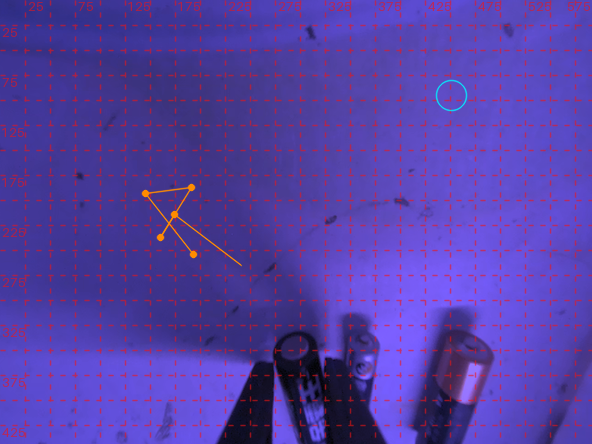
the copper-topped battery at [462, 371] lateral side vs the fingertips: right
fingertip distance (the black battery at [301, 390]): 0.007 metres
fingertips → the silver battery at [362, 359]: 0.021 metres
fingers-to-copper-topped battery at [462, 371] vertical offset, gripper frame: down by 0.006 metres
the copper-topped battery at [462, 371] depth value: 0.099 metres
